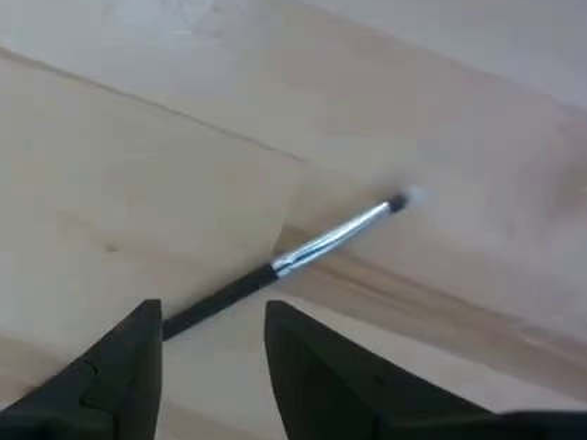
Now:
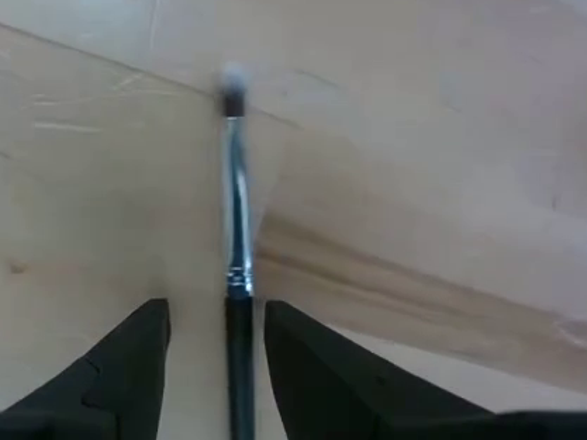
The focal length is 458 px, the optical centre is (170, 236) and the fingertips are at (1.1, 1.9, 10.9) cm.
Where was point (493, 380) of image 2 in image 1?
[461, 367]
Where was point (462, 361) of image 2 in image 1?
[434, 348]
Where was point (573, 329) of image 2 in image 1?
[530, 332]
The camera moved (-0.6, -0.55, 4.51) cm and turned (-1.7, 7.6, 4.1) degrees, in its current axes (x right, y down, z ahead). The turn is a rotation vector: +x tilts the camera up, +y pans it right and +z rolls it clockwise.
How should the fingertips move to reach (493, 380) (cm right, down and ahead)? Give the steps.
In image 1: (461, 367)
Lens distortion: small
With the camera's turn undone = (461, 367) rotated by (1.7, -7.6, -4.1) degrees = (388, 326)
Disparity in x = 388 - 493 = -105 px
Pixels from centre = 388 - 170 = 218 px
Depth = (focal length * move right - pixels from centre * move ahead) / disparity = (458 * (-0.6) - 218 * 4.51) / (-105) = (-274.8 - 983.18) / (-105) = -1257.98 / (-105) = 12.0 cm
Right of the camera = (x - centre x) * depth / focal length = (493 - 170) * 12.0 / 458 = 8.5 cm
Down from the camera = (y - centre y) * depth / focal length = (380 - 236) * 12.0 / 458 = 3.8 cm
Offset = (right, down, depth) - fingertips = (8.5, 3.8, 12.0) - (1.1, 1.9, 10.9) = (7.4, 1.9, 1.1) cm
If I closed now, would that point be between the fingertips? no
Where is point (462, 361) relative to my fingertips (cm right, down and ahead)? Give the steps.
In image 1: (434, 348)
Lens distortion: small
With the camera's turn undone = (434, 348) rotated by (1.7, -7.6, -4.1) degrees = (363, 311)
Disparity in x = 363 - 462 = -99 px
Pixels from centre = 363 - 170 = 193 px
Depth = (focal length * move right - pixels from centre * move ahead) / disparity = (458 * (-0.6) - 193 * 4.51) / (-99) = (-274.8 - 870.43) / (-99) = -1145.23 / (-99) = 11.6 cm
Right of the camera = (x - centre x) * depth / focal length = (462 - 170) * 11.6 / 458 = 7.4 cm
Down from the camera = (y - centre y) * depth / focal length = (361 - 236) * 11.6 / 458 = 3.2 cm
Offset = (right, down, depth) - fingertips = (7.4, 3.2, 11.6) - (1.1, 1.9, 10.9) = (6.3, 1.3, 0.7) cm
If I closed now, would that point be between the fingertips? no
